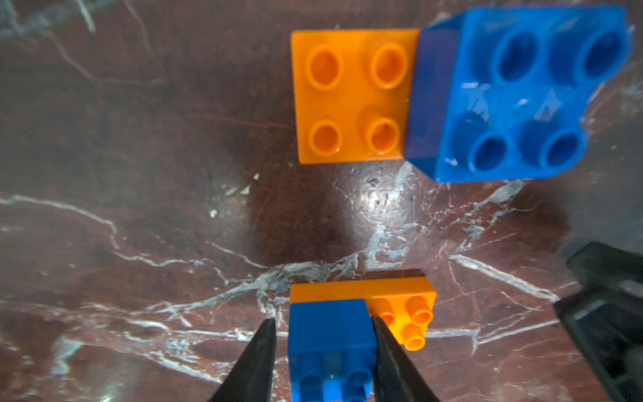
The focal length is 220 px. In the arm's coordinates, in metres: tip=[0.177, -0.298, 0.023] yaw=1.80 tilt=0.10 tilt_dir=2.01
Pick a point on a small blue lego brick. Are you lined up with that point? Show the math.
Small blue lego brick: at (331, 337)
Spot straight below the gripper: (320, 327)
Error right in the picture: about 0.002 m
Error up in the picture: about 0.011 m (measured parallel to the ground, though from here the point appears below the landing spot)
Picture right, in the arm's axes = (cos(yaw), sin(yaw)) = (cos(1.80), sin(1.80)) = (-0.227, 0.974)
Picture up, in the arm's axes = (-sin(yaw), cos(yaw)) = (-0.974, -0.227)
Move = error right * picture right + error up * picture up = 0.002 * (-0.227, 0.974) + 0.011 * (-0.974, -0.227) = (-0.011, -0.001) m
New position = tip + move = (0.177, -0.298) + (-0.011, -0.001) = (0.166, -0.299) m
Length of the move = sqrt((-0.011)^2 + (-0.001)^2) = 0.011 m
Lined up (within 0.02 m)? 0.011 < 0.02, so yes
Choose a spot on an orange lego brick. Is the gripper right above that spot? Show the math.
Orange lego brick: at (351, 67)
Spot straight below the gripper: (320, 327)
Error right in the picture: about 0.009 m
Error up in the picture: about 0.090 m
Picture right, in the arm's axes = (cos(yaw), sin(yaw)) = (cos(1.80), sin(1.80)) = (-0.227, 0.974)
Picture up, in the arm's axes = (-sin(yaw), cos(yaw)) = (-0.974, -0.227)
Move = error right * picture right + error up * picture up = 0.009 * (-0.227, 0.974) + 0.090 * (-0.974, -0.227) = (-0.090, -0.012) m
New position = tip + move = (0.177, -0.298) + (-0.090, -0.012) = (0.087, -0.310) m
Length of the move = sqrt((-0.090)^2 + (-0.012)^2) = 0.091 m
Lined up (within 0.02 m)? 0.091 >= 0.02, so no
